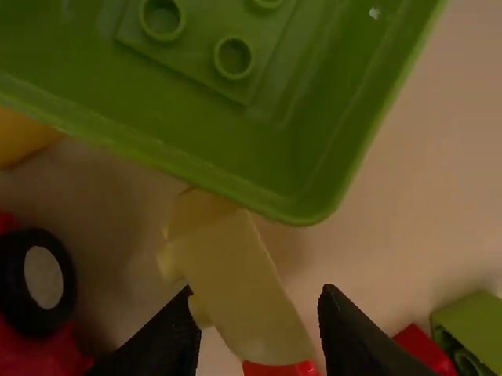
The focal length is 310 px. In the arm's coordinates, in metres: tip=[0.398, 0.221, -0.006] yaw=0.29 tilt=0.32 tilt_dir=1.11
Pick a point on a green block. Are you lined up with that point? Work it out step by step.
Green block: at (475, 325)
Going straight down, the gripper lands at: (259, 301)
Offset right in the image ~ 0.090 m
Offset up in the image ~ -0.026 m
Image right, in the arm's axes = (cos(yaw), sin(yaw)) = (cos(0.29), sin(0.29)) = (0.958, 0.286)
Image up, in the arm's axes = (-sin(yaw), cos(yaw)) = (-0.286, 0.958)
Move = offset right * image right + offset up * image up = 0.090 * (0.958, 0.286) + (-0.026) * (-0.286, 0.958) = (0.094, 0.001) m
New position = tip + move = (0.398, 0.221) + (0.094, 0.001) = (0.492, 0.222) m
Length of the move = sqrt(0.094**2 + 0.001**2) = 0.094 m
Lined up (within 0.02 m)? 0.094 >= 0.02, so no
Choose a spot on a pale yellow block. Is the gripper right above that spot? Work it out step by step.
Pale yellow block: at (234, 282)
Going straight down, the gripper lands at: (259, 301)
Offset right in the image ~ -0.010 m
Offset up in the image ~ 0.020 m
Image right, in the arm's axes = (cos(yaw), sin(yaw)) = (cos(0.29), sin(0.29)) = (0.958, 0.286)
Image up, in the arm's axes = (-sin(yaw), cos(yaw)) = (-0.286, 0.958)
Move = offset right * image right + offset up * image up = -0.010 * (0.958, 0.286) + 0.020 * (-0.286, 0.958) = (-0.015, 0.016) m
New position = tip + move = (0.398, 0.221) + (-0.015, 0.016) = (0.383, 0.237) m
Length of the move = sqrt((-0.015)**2 + 0.016**2) = 0.022 m
Lined up (within 0.02 m)? 0.022 >= 0.02, so no
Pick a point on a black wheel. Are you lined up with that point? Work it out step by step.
Black wheel: at (42, 279)
Going straight down, the gripper lands at: (259, 301)
Offset right in the image ~ -0.057 m
Offset up in the image ~ 0.015 m
Image right, in the arm's axes = (cos(yaw), sin(yaw)) = (cos(0.29), sin(0.29)) = (0.958, 0.286)
Image up, in the arm's axes = (-sin(yaw), cos(yaw)) = (-0.286, 0.958)
Move = offset right * image right + offset up * image up = -0.057 * (0.958, 0.286) + 0.015 * (-0.286, 0.958) = (-0.059, -0.002) m
New position = tip + move = (0.398, 0.221) + (-0.059, -0.002) = (0.339, 0.219) m
Length of the move = sqrt((-0.059)**2 + (-0.002)**2) = 0.059 m
Lined up (within 0.02 m)? 0.059 >= 0.02, so no
